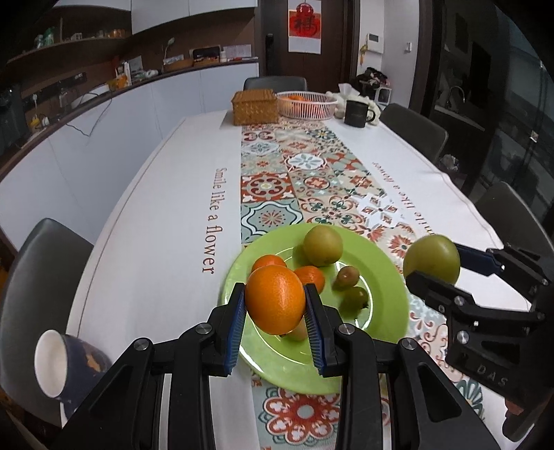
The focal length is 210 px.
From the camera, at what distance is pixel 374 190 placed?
39.7 cm

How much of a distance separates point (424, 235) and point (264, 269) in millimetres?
338

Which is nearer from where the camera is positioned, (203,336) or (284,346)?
(203,336)

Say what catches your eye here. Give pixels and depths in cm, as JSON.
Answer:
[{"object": "green plate", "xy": [387, 277], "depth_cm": 24.1}]

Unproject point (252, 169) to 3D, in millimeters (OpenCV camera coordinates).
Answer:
(-47, -142, 446)

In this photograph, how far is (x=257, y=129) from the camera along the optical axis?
0.629 metres

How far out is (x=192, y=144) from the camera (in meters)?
0.574

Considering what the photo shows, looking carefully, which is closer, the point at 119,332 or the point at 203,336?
the point at 203,336

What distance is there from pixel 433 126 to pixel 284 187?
62.9 centimetres

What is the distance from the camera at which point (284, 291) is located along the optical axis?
0.102 m

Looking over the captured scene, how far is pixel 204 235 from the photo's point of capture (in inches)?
12.47

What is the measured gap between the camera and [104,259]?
283 mm

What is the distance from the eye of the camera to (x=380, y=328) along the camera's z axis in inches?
7.93

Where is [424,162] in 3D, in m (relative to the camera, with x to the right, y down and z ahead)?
(0.473, -0.231, 0.523)

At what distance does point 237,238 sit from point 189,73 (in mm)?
1684

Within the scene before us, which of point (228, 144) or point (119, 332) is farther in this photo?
point (228, 144)

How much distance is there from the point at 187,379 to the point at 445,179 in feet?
2.256

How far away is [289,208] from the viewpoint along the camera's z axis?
356mm
